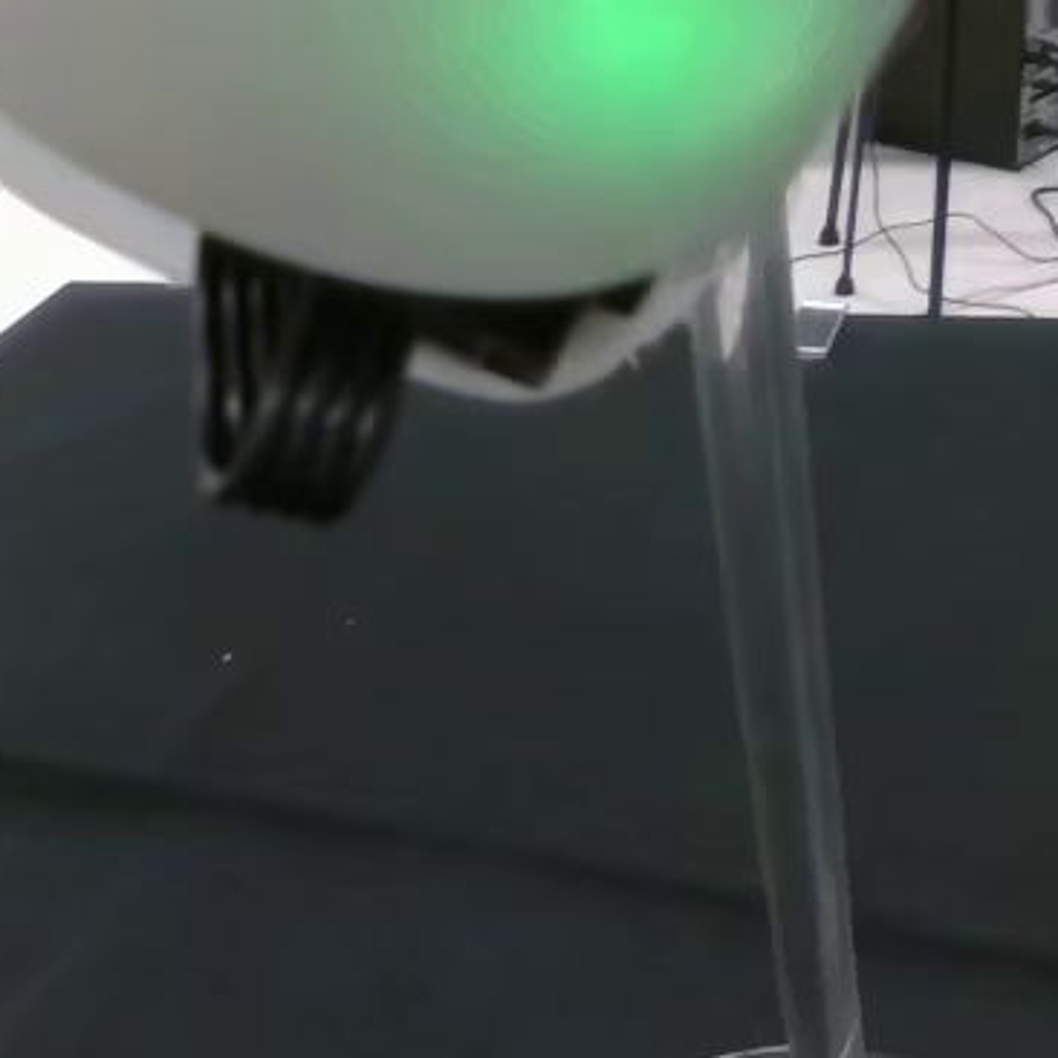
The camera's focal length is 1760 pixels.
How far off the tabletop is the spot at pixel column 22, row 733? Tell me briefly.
It's 0.0 inches up.
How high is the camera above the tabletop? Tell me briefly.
It's 11.4 inches up.
